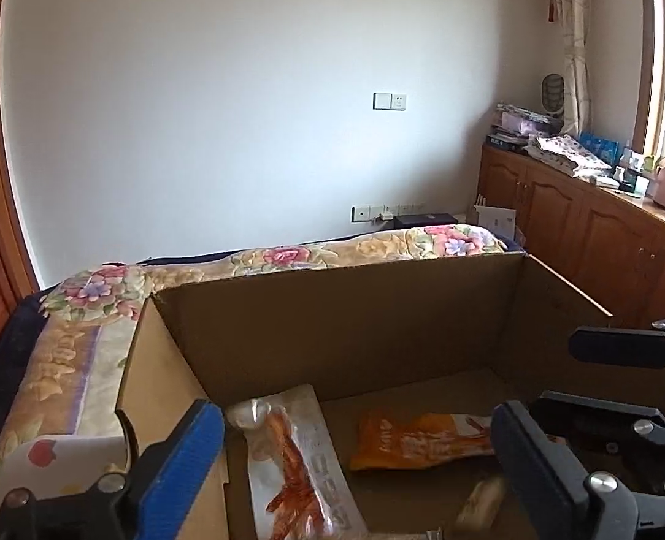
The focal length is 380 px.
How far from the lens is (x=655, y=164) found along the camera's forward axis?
1179 millimetres

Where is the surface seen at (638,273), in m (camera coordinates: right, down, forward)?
(1.148, -0.014, 1.083)

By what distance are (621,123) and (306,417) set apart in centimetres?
199.4

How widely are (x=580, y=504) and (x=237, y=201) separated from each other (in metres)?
1.854

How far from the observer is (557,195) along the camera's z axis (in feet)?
4.836

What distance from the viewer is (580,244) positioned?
4.515 feet

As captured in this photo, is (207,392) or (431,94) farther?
(431,94)

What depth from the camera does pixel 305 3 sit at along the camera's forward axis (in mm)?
1411

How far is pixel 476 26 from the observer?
5.286 ft

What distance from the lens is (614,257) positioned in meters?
1.197

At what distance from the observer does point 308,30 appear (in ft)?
4.861

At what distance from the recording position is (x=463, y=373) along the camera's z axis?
33.7 cm

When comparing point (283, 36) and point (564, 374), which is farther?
point (283, 36)

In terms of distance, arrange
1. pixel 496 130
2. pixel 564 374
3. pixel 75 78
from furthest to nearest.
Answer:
pixel 496 130 > pixel 75 78 > pixel 564 374

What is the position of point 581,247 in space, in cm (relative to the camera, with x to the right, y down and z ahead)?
(106.7, -11.9, 137.1)

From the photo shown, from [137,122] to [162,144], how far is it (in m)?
0.167

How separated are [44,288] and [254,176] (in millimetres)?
1346

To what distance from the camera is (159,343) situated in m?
0.222

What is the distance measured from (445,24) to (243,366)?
6.497 ft

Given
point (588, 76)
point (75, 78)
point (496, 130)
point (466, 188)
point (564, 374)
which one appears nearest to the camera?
point (564, 374)

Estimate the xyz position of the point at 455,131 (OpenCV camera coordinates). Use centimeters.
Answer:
(65.5, -76.8, 188.9)

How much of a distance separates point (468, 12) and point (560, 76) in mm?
632
